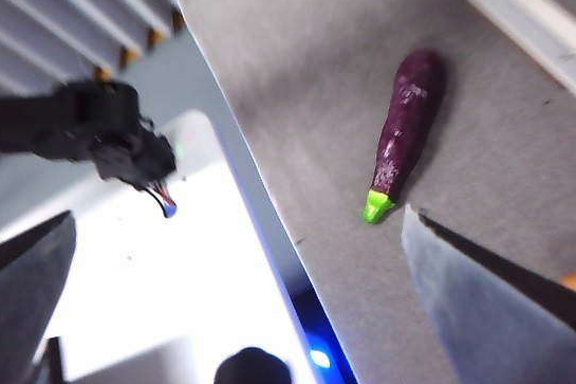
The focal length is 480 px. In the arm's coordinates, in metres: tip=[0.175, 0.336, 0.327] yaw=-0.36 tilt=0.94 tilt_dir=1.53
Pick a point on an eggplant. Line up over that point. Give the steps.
Eggplant: pixel (406, 131)
Going straight down, the gripper lands at: (393, 336)
Error right in the picture ≈ 0.038 m
Error up in the picture ≈ 0.160 m
Picture right, in the arm's axes = (cos(yaw), sin(yaw)) = (cos(-0.36), sin(-0.36)) = (0.936, -0.352)
Picture up, in the arm's axes = (-sin(yaw), cos(yaw)) = (0.352, 0.936)
Move = error right * picture right + error up * picture up = 0.038 * (0.936, -0.352) + 0.160 * (0.352, 0.936) = (0.092, 0.136) m
Goal = tip + move = (0.175, 0.336) + (0.092, 0.136) = (0.267, 0.472) m
Distance to move = sqrt(0.092^2 + 0.136^2) = 0.164 m
Lined up to begin with (within 0.02 m)? 0.164 >= 0.02, so no
